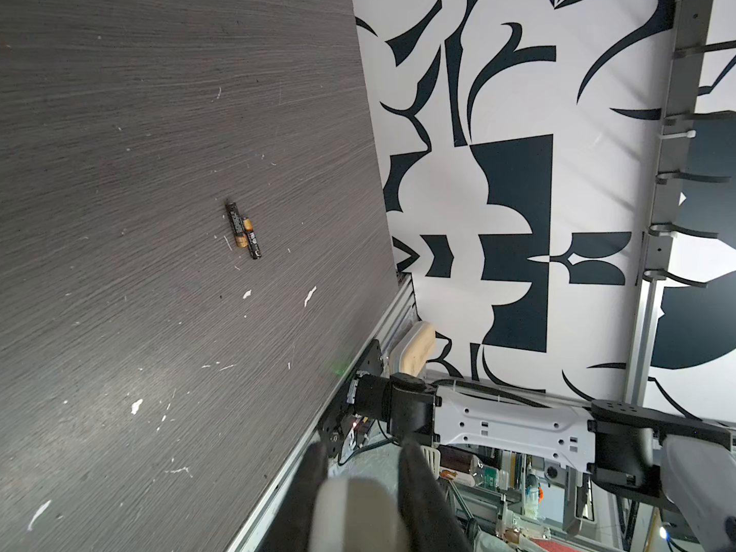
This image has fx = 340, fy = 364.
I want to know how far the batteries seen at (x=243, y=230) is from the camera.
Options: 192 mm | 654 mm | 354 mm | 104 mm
354 mm

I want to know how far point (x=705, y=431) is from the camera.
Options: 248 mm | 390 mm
390 mm

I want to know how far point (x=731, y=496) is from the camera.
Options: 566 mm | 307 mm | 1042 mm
307 mm

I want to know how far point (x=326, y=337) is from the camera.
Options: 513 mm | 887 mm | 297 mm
513 mm

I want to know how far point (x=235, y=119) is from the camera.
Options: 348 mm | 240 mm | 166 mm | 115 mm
348 mm

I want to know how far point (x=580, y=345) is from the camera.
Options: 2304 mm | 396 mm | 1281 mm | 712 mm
712 mm

